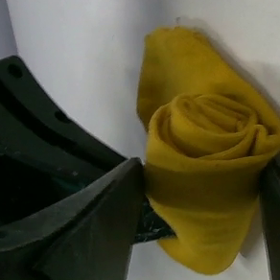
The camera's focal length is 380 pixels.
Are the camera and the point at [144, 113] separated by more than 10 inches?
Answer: Nope
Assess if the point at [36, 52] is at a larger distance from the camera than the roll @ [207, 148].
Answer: Yep
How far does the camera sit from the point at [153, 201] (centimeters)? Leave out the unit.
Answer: 15.3
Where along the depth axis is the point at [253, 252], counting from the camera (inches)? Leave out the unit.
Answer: 6.7
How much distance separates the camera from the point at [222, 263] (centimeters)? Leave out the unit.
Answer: 16.2
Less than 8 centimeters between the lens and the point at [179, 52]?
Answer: Nope
